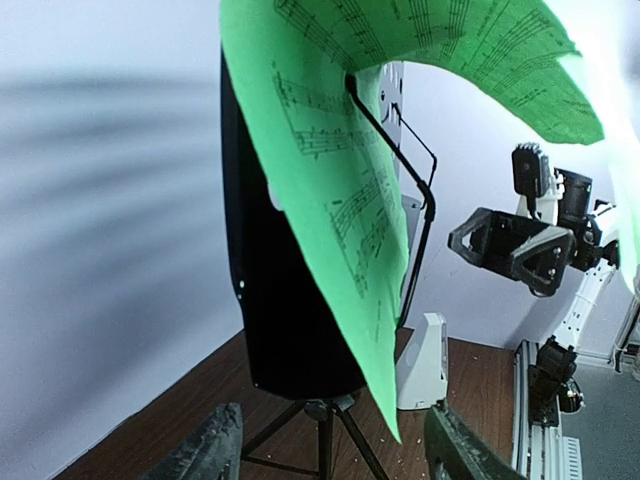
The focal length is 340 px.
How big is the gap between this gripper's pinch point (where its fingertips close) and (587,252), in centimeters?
42.8

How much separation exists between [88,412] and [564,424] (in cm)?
94.0

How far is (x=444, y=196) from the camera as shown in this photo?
795 millimetres

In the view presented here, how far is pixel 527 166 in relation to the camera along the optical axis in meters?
0.289

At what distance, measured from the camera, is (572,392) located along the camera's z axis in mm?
594

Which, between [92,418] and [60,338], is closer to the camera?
[60,338]

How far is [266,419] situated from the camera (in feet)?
1.930

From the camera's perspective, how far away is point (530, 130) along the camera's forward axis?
0.654 meters

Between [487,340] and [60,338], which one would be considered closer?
[60,338]

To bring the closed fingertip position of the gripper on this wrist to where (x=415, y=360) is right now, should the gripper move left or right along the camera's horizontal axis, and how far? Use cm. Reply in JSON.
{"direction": "right", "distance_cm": 15.8}

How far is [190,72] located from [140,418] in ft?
2.325

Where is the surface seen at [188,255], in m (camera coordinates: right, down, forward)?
(-0.300, 0.011, 0.673)

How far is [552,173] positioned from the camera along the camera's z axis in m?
0.282

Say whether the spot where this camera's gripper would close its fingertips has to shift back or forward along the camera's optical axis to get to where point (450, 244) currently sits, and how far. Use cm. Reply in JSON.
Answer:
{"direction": "forward", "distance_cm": 21.8}

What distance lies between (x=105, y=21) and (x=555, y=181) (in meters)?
0.688

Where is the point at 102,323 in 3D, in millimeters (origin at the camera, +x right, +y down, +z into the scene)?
(-403, 130, 495)

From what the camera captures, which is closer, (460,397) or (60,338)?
(60,338)

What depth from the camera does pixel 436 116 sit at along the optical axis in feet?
2.428

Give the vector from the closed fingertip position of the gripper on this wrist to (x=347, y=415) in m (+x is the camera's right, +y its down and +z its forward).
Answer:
(0.020, 0.136, 0.259)

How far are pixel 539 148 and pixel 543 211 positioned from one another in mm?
66

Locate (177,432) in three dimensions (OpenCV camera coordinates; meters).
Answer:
(-0.289, 0.346, 0.530)

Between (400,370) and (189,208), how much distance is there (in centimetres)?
54.1

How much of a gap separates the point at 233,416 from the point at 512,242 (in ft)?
1.119

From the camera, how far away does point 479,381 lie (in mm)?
677

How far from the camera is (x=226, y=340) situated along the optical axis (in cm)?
81.6

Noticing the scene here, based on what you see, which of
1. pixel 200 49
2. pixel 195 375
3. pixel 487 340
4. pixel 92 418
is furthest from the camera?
pixel 487 340

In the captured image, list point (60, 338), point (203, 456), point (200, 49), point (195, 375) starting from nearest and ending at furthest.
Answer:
point (203, 456) → point (60, 338) → point (200, 49) → point (195, 375)
